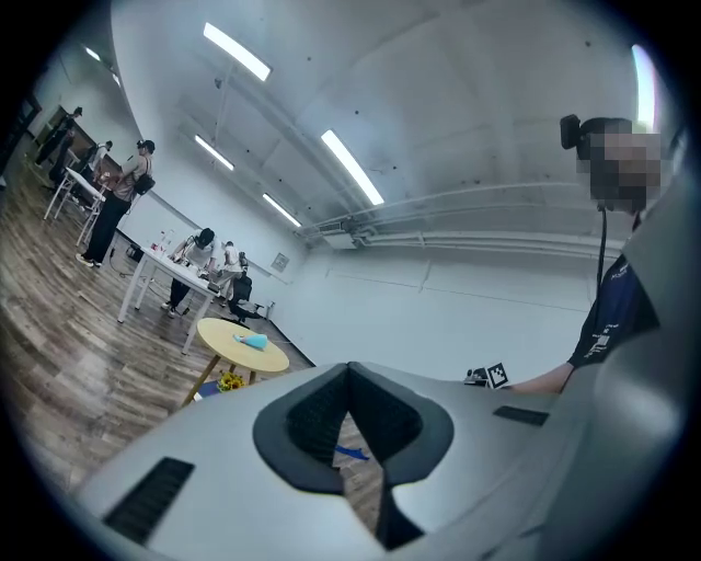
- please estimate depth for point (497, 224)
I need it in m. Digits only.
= 2.8
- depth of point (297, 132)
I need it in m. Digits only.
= 2.9
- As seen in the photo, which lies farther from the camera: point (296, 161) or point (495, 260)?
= point (296, 161)
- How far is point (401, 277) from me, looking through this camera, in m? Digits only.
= 3.9
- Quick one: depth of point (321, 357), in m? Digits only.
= 4.1
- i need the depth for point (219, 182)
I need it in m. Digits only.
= 4.8
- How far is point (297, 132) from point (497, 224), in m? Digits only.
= 4.9
